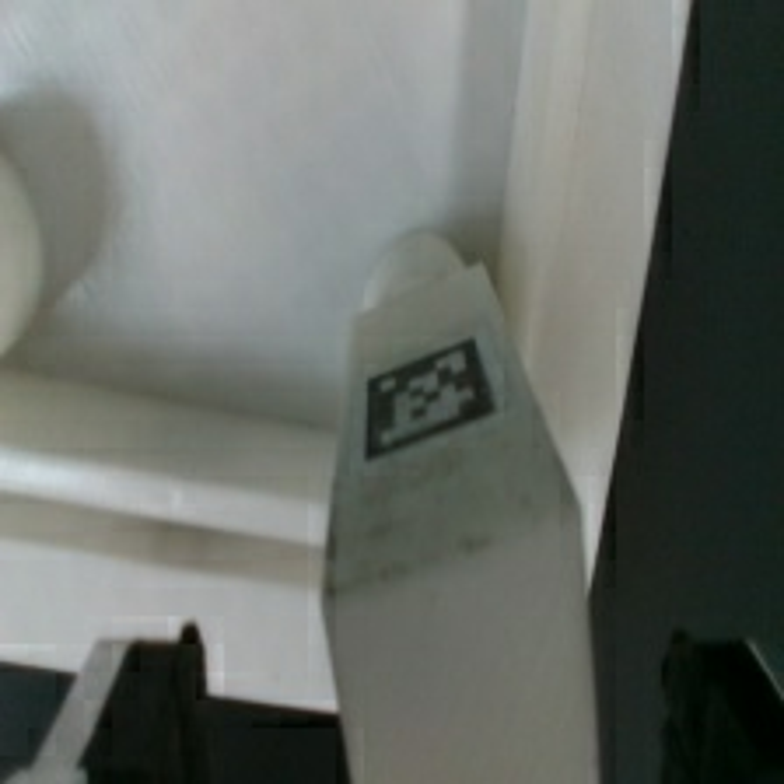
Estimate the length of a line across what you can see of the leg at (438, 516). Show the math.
Actual span ≈ 3.2 cm
Edge pixels: (331, 523), (579, 507)
Apparent span = √((579 − 331)² + (523 − 507)²) = 249 px
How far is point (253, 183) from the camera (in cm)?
14.7
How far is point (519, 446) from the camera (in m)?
0.08
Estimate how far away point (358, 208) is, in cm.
14.9
